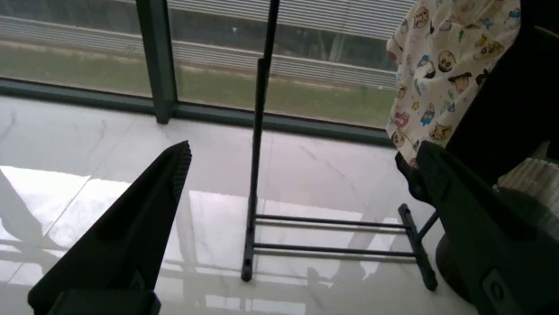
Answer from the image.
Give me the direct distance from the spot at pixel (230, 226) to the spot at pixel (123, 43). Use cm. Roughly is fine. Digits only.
115

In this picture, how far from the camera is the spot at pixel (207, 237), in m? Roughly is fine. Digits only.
1.17

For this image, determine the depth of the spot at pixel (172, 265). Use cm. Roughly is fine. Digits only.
105

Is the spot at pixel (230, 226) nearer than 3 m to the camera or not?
yep

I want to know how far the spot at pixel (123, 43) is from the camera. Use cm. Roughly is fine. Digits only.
157

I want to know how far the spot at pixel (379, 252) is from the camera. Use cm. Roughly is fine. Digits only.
124

